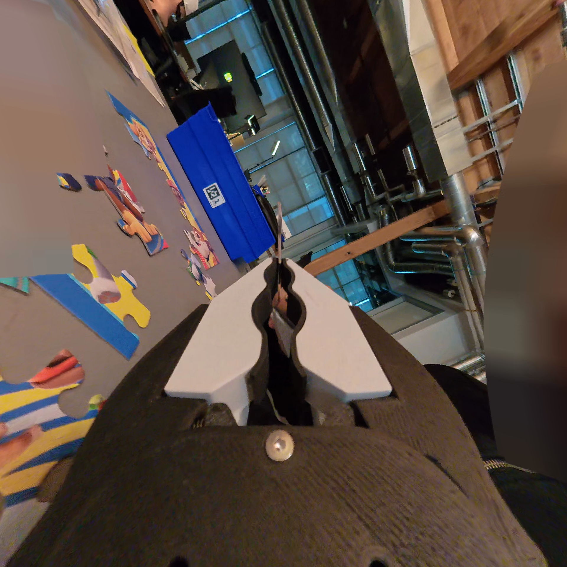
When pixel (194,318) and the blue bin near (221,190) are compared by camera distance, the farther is the blue bin near (221,190).
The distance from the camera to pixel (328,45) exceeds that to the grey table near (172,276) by 4007 millimeters.
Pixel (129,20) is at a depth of 1883 millimeters.
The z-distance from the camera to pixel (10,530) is 68 millimeters.
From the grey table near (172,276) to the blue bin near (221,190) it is 300 millimeters.
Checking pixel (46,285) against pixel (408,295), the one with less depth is pixel (46,285).
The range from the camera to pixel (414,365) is 72 millimeters.
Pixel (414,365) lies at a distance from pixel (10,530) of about 126 millimeters.
